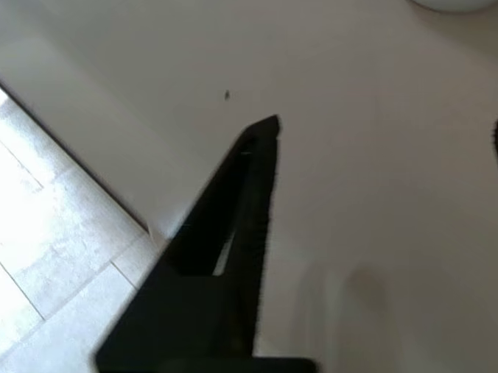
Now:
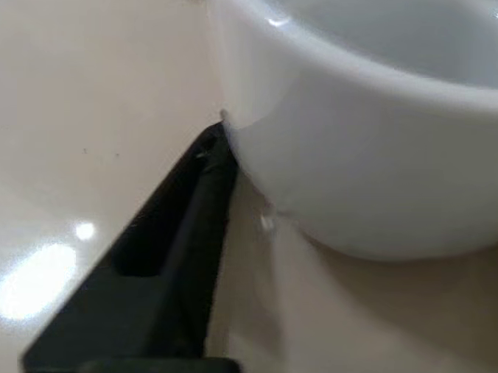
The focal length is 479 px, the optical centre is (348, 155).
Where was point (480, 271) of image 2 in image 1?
out of view
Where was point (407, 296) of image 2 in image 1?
out of view
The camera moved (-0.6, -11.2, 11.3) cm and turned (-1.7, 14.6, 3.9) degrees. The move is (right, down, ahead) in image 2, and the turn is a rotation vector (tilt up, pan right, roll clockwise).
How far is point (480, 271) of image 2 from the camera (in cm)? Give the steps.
Same point in image 1: out of view, so can't triangulate
Depth ≈ 13.0 cm
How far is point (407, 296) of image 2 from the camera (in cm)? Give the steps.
Same point in image 1: out of view, so can't triangulate
Depth ≈ 12.4 cm
